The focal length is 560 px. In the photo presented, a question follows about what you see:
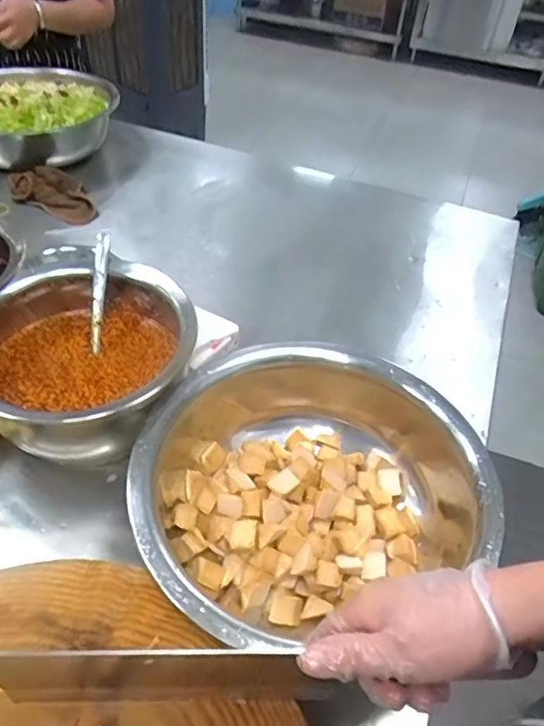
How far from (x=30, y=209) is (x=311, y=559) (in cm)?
84.9

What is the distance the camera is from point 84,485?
2.243 feet

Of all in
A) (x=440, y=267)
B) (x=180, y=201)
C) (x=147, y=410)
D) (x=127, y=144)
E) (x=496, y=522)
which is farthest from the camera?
(x=127, y=144)

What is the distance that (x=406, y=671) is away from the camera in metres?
0.31

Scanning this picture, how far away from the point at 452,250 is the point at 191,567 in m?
0.75

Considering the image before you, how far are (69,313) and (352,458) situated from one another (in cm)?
40.3

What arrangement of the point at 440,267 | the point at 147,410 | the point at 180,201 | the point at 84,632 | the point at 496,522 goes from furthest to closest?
the point at 180,201
the point at 440,267
the point at 147,410
the point at 496,522
the point at 84,632

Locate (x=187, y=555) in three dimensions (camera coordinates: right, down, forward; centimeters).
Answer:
(-8.6, 19.4, 56.2)

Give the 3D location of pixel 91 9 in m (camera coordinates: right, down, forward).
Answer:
(-0.415, -0.811, 1.281)

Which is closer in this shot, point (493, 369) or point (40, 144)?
point (493, 369)

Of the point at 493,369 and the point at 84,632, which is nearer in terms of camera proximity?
the point at 84,632

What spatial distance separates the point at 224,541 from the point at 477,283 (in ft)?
2.14

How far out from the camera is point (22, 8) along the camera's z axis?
120.5cm

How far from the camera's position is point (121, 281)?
0.69 metres

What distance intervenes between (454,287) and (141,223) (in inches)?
23.14

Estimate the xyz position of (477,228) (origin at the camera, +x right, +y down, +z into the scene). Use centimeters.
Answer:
(39.5, -25.8, 107.3)

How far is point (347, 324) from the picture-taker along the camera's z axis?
953 millimetres

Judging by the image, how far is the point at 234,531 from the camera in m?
0.55

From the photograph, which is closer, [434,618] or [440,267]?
[434,618]

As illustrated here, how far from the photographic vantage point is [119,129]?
1.23 m

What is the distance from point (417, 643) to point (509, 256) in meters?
0.84

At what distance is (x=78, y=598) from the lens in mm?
457

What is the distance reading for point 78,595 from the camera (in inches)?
18.08
